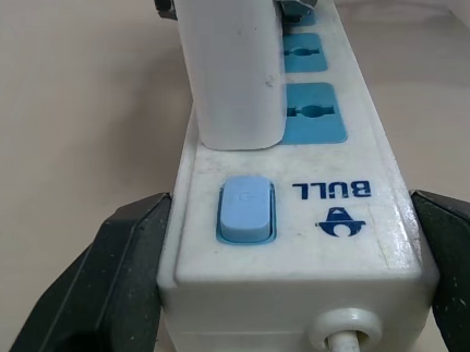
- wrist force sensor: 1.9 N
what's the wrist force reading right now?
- The wrist force sensor reads 1.9 N.
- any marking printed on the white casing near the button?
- Yes, there's a dark blue logo with brand lettering that appears upside down.
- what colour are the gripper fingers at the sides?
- black
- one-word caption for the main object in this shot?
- Powerstrip
